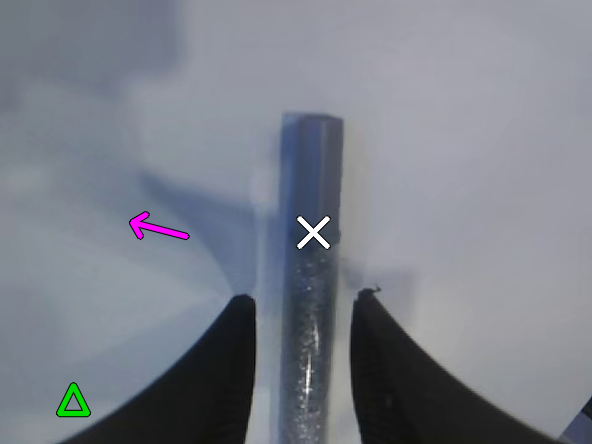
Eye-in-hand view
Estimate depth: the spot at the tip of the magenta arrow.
0.121 metres

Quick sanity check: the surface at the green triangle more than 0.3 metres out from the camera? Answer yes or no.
no

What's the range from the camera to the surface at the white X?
0.117 metres

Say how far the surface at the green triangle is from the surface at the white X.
0.088 metres

